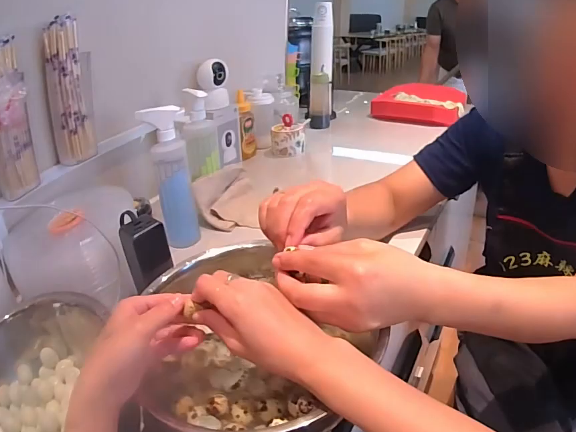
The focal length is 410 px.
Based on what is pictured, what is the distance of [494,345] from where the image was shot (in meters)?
0.60

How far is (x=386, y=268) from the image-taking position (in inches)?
12.88

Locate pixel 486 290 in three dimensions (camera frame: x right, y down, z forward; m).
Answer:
(0.184, 0.071, 0.348)

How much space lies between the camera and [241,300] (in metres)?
0.31

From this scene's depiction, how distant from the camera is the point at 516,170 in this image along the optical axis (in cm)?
58.5

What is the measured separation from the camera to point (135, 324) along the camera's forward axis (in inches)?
12.46

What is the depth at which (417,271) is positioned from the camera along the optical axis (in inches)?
13.27

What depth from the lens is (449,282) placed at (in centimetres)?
34.2

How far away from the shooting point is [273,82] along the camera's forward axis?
3.815 feet

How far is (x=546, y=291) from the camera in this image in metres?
0.35

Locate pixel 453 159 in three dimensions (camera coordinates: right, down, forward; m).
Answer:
(0.270, -0.097, 0.637)
